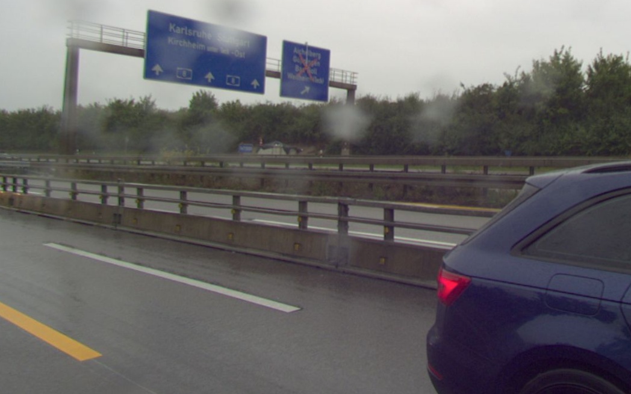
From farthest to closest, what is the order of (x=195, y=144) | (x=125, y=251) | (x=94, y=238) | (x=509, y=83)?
(x=195, y=144) > (x=509, y=83) > (x=94, y=238) > (x=125, y=251)

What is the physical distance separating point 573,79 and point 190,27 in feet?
85.6

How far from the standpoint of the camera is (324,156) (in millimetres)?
55347

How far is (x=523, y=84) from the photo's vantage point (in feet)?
140

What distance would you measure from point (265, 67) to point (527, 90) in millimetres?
19594

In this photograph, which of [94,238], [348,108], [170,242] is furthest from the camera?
[348,108]

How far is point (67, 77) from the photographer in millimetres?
36773

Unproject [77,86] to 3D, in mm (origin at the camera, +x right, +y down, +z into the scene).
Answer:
(-13613, -6326, 36726)

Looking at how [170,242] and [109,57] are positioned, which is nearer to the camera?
[170,242]

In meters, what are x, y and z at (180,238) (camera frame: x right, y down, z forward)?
(-2.07, 0.61, 9.95)

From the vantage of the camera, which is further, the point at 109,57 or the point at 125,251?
the point at 109,57

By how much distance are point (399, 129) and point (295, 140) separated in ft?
51.3

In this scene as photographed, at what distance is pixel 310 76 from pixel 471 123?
13274mm

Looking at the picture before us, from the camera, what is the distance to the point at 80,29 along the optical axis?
3624 cm

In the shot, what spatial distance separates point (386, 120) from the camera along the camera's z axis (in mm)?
51987

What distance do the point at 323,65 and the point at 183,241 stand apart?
40329mm

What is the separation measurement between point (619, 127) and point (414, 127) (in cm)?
1681

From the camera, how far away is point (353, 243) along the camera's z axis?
1026 centimetres

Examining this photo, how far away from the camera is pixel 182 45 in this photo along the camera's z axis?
4024cm

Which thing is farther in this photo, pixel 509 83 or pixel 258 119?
pixel 258 119

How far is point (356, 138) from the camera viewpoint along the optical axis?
53067 millimetres

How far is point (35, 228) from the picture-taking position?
46.1ft

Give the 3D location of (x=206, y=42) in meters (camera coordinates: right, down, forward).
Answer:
(-7.30, -10.20, 41.40)
